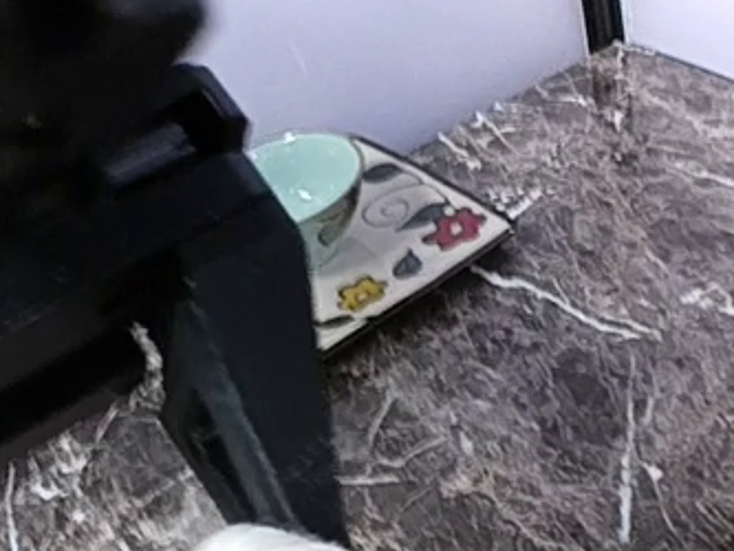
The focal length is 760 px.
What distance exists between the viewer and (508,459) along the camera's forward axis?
0.376m

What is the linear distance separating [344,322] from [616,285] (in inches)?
6.71

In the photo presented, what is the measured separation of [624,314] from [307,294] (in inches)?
14.26

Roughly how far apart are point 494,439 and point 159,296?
11.90 inches

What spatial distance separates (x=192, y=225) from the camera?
0.340 feet

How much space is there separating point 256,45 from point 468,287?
0.256m

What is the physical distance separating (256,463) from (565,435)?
30.4 centimetres

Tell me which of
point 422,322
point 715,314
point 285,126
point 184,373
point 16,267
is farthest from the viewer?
point 285,126

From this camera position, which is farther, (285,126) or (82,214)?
(285,126)

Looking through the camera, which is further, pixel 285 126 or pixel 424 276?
pixel 285 126

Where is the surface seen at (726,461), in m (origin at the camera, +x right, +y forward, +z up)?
(0.181, 0.340, -0.087)

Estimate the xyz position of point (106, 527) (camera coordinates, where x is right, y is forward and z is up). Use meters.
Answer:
(-0.148, 0.398, -0.145)

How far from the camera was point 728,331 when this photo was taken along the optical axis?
1.317 ft

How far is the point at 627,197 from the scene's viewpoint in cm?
51.4

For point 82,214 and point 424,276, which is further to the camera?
point 424,276

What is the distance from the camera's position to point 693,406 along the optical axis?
14.59 inches

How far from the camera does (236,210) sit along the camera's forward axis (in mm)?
107

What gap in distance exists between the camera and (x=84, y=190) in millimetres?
101

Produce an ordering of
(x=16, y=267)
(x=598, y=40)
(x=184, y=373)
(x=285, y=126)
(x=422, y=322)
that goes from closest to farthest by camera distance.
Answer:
(x=16, y=267) → (x=184, y=373) → (x=422, y=322) → (x=285, y=126) → (x=598, y=40)

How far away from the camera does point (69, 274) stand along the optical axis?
0.095 m

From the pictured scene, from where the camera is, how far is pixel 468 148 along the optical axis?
609mm

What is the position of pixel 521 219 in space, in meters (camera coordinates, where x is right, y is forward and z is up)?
(0.108, 0.523, 0.040)

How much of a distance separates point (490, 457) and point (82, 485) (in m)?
0.246
